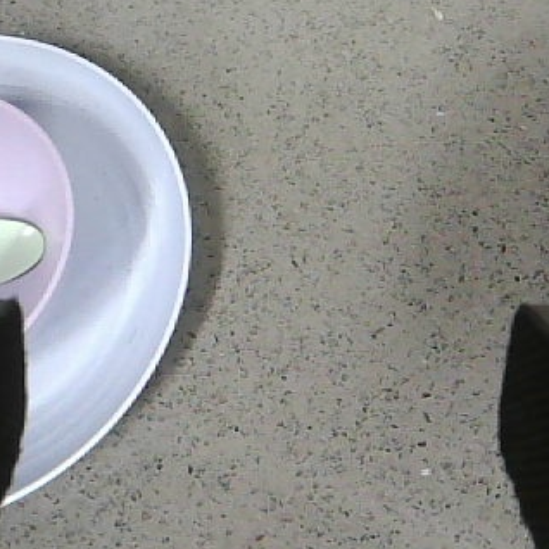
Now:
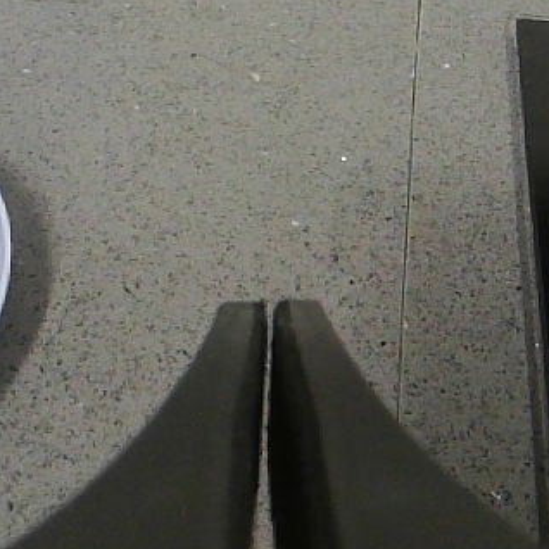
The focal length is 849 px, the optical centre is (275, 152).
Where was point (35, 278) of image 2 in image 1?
[210, 241]
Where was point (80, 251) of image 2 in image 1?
[251, 215]
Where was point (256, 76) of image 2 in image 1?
[438, 13]
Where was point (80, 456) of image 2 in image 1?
[248, 436]
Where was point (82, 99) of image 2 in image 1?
[255, 31]
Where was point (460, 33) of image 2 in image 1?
out of view
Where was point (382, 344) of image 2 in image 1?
hidden
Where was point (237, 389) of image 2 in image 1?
on the gripper
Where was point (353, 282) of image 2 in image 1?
[518, 280]
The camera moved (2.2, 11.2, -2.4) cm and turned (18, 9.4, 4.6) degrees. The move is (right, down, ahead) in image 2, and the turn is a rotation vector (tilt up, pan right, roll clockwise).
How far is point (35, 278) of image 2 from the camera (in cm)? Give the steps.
In image 1: (210, 241)
Lens distortion: small
With the camera's turn undone = (210, 241) rotated by (-18, -9.4, -4.6) degrees = (73, 549)
Shift in y = 549 - 278 = 271 px
Pixels from centre = 549 - 152 = 397 px
Depth = (focal length × move down - pixels from centre × move ahead) / shift = (849 × 11.2 - 397 × (-2.4)) / 271 = (9508.8 - (-952.8)) / 271 = 10461.6 / 271 = 38.6 cm
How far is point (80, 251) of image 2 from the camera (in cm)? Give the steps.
In image 1: (251, 215)
Lens distortion: small
With the camera's turn undone = (251, 215) rotated by (-18, -9.4, -4.6) degrees = (118, 512)
Shift in y = 512 - 251 = 261 px
Pixels from centre = 512 - 152 = 360 px
Depth = (focal length × move down - pixels from centre × move ahead) / shift = (849 × 11.2 - 360 × (-2.4)) / 261 = (9508.8 - (-864)) / 261 = 10372.8 / 261 = 39.7 cm
